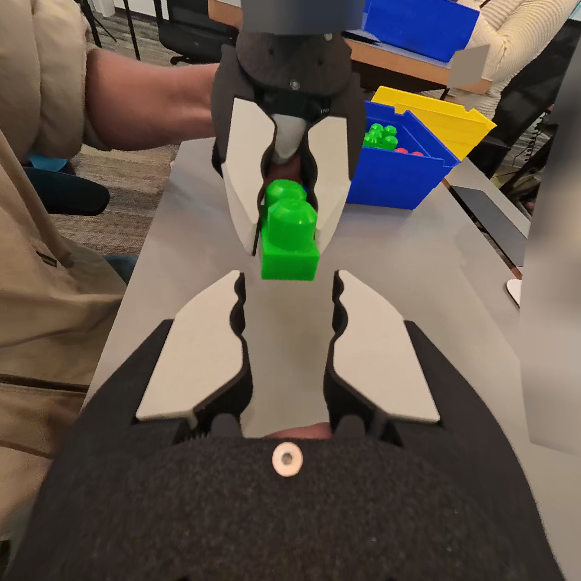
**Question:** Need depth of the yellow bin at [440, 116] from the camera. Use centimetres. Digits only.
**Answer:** 55.6

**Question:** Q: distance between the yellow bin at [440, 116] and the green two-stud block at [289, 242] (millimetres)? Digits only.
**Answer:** 662

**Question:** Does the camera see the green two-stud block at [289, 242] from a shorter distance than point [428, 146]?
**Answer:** Yes

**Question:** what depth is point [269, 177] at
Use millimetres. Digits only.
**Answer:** 203

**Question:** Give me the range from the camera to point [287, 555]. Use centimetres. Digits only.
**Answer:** 3.8

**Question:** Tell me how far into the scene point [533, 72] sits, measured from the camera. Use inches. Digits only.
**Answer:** 43.7

